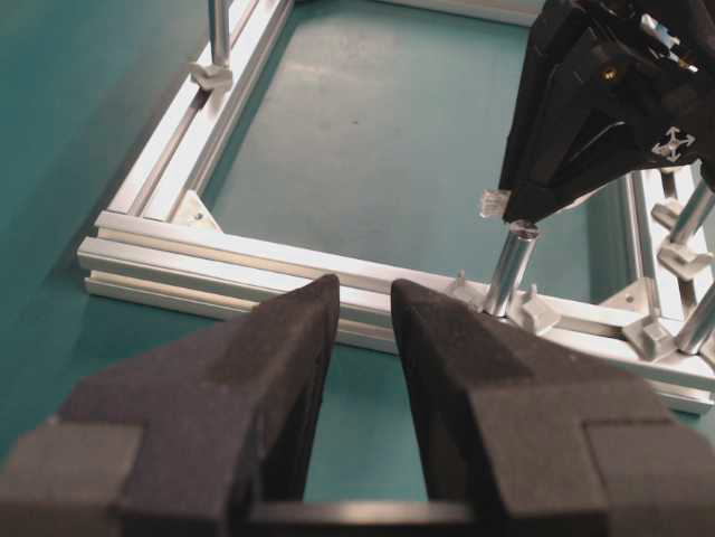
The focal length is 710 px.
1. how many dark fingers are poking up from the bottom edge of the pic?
There are two dark fingers at the bottom edge.
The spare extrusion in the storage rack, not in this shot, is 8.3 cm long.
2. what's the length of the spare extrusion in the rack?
The spare extrusion is 8.3 cm long.
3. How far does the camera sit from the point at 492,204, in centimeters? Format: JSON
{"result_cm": 29.3}
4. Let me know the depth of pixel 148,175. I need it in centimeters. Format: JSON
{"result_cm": 37.3}
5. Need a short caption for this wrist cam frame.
Robot grippers working at an aluminum frame
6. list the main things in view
gripper fingers, second black gripper, metal rails, metal rods, clips, green surface
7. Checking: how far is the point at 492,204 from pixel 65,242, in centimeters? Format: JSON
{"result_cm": 22.2}
